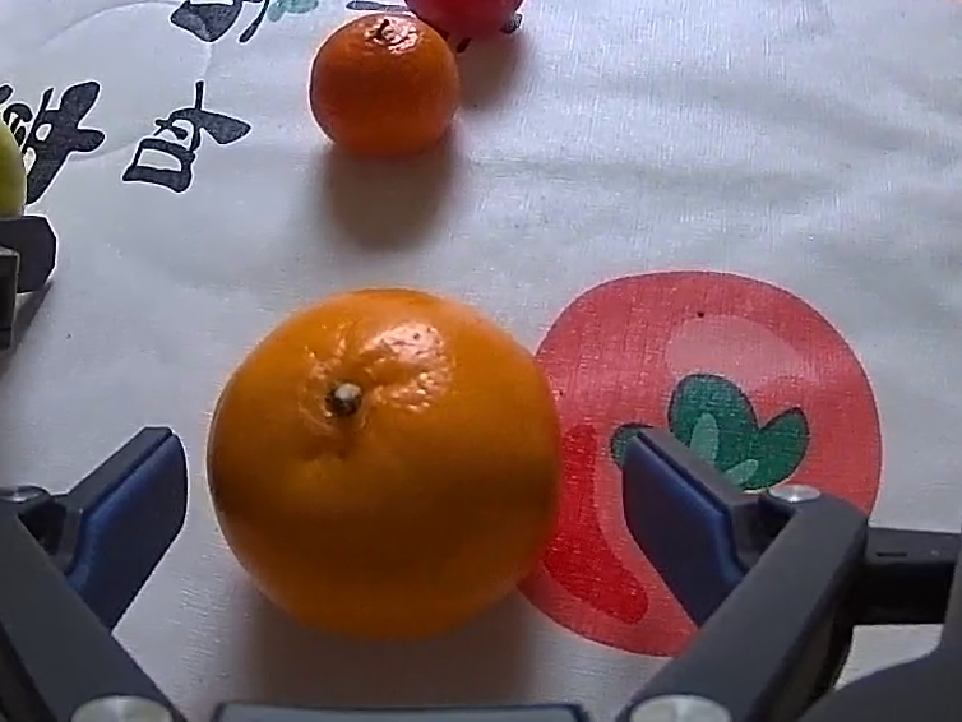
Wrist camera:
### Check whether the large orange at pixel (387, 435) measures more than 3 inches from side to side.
No.

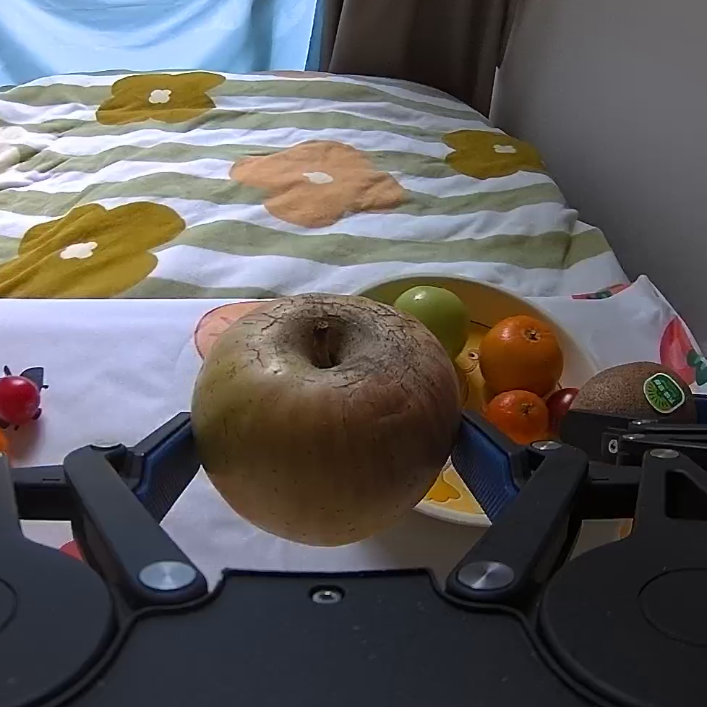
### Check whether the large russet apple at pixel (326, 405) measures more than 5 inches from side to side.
No.

